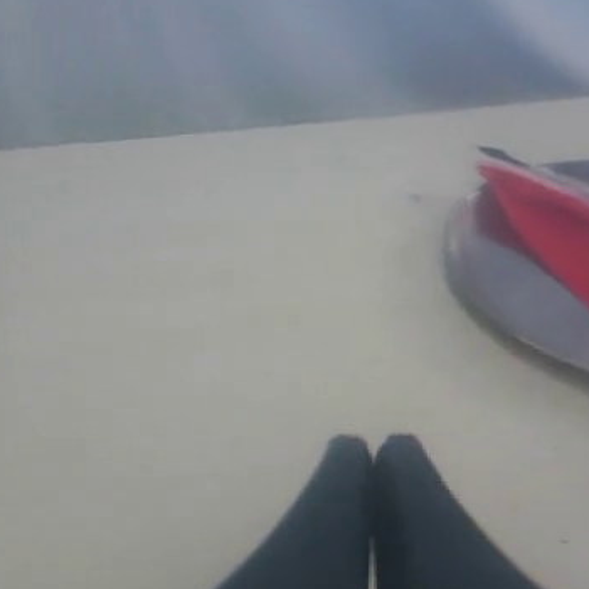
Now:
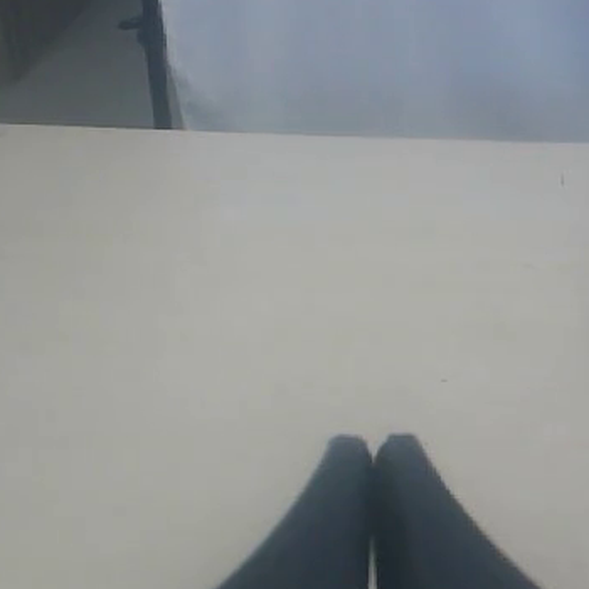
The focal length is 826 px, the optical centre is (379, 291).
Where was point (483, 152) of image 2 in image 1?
[263, 140]
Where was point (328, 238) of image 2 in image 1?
[106, 249]
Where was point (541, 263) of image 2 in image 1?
[329, 243]
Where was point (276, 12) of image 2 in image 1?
[24, 18]
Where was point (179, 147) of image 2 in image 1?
out of view
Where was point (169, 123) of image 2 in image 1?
out of view
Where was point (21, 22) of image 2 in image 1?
out of view
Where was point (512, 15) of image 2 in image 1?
[277, 0]
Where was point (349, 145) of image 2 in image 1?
[120, 150]
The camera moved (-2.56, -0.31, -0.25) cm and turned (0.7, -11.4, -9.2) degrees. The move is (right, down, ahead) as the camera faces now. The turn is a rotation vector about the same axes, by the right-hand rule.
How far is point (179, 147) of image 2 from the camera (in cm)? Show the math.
In image 1: out of view, so can't triangulate
Depth ≈ 66.5 cm
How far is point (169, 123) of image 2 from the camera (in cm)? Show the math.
In image 1: out of view, so can't triangulate
Depth ≈ 94.8 cm
